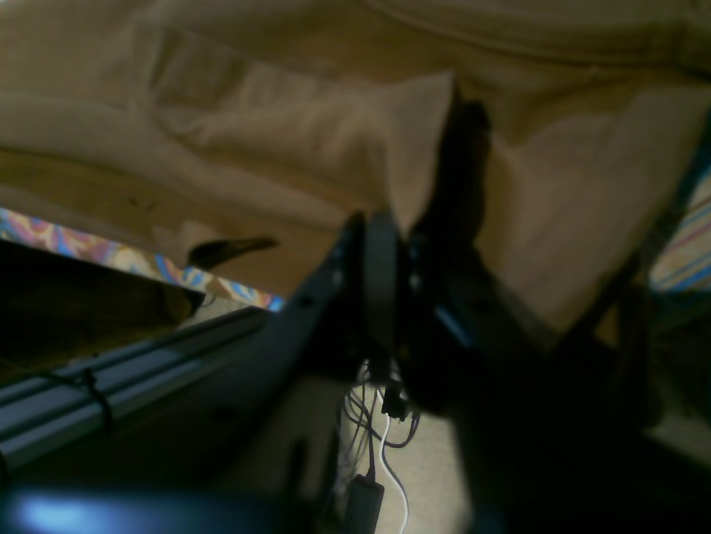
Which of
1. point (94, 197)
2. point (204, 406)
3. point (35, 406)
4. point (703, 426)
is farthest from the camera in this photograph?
point (35, 406)

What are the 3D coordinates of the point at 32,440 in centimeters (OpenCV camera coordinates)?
(-16.3, 8.8, 21.8)

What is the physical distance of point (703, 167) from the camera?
0.360 feet

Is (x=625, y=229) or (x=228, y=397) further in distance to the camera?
(x=625, y=229)

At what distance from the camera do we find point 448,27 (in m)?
0.124

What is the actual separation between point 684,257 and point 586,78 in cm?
6.4

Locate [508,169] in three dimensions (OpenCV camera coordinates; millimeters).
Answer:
(48, -31, 124)

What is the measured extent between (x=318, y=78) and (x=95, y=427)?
22.0cm

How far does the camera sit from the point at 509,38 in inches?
4.54

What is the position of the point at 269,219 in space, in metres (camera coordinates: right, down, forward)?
(-0.032, -0.018, 0.157)

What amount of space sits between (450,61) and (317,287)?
85 millimetres

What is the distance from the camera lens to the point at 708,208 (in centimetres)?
11.4

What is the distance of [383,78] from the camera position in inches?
5.32

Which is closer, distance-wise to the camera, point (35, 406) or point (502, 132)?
point (502, 132)

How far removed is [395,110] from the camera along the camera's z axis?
0.418ft

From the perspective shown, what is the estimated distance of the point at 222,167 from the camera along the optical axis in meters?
0.157

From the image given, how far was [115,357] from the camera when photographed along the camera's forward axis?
0.995ft

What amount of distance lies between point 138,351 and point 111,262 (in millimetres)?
96

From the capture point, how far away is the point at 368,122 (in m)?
0.129

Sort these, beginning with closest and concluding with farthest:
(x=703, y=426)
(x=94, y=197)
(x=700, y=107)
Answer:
1. (x=700, y=107)
2. (x=703, y=426)
3. (x=94, y=197)

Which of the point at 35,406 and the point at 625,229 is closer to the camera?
the point at 625,229

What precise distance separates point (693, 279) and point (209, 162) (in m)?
0.171

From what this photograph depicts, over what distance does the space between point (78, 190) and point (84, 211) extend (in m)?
0.010
